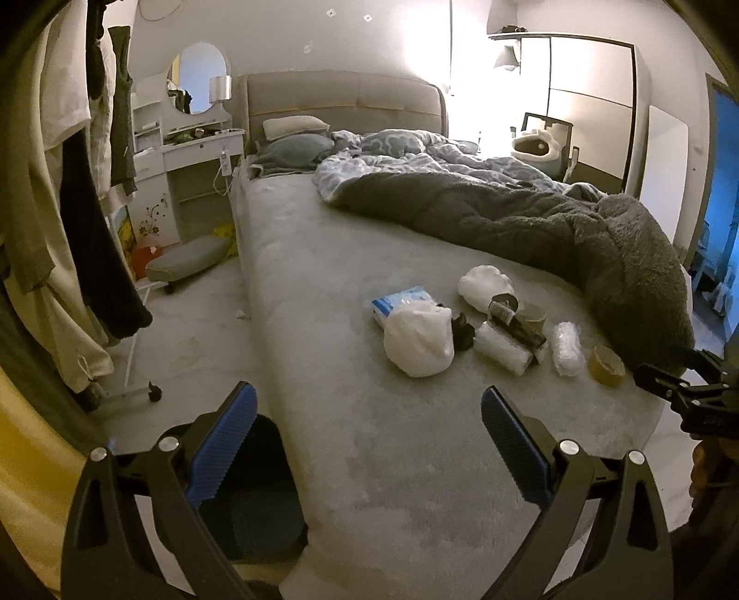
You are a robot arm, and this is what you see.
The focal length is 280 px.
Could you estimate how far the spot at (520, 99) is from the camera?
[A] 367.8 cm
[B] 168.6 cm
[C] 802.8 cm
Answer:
B
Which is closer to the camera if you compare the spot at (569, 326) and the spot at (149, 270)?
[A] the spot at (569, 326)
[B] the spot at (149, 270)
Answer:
A
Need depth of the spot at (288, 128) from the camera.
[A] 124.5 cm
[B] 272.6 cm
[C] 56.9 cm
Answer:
A
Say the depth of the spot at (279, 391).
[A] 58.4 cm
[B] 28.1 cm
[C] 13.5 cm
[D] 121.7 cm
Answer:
B
